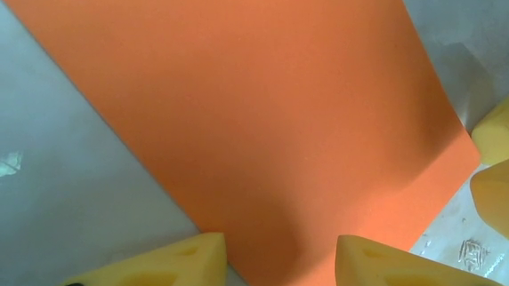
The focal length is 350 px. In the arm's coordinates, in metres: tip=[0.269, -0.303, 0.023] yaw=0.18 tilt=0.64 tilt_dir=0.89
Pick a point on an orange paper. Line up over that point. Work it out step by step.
Orange paper: at (240, 40)
Going straight down, the gripper lands at: (267, 240)
Offset right in the picture ≈ -0.008 m
Offset up in the picture ≈ 0.056 m
Picture right, in the arm's axes = (cos(yaw), sin(yaw)) = (cos(0.18), sin(0.18)) = (0.984, 0.179)
Picture up, in the arm's axes = (-sin(yaw), cos(yaw)) = (-0.179, 0.984)
Move = offset right * picture right + offset up * picture up = -0.008 * (0.984, 0.179) + 0.056 * (-0.179, 0.984) = (-0.018, 0.054) m
Target = tip + move = (0.269, -0.303) + (-0.018, 0.054) = (0.251, -0.249) m
Distance to move = sqrt((-0.018)^2 + 0.054^2) = 0.057 m
Already lined up (within 0.02 m)? 0.057 >= 0.02, so no
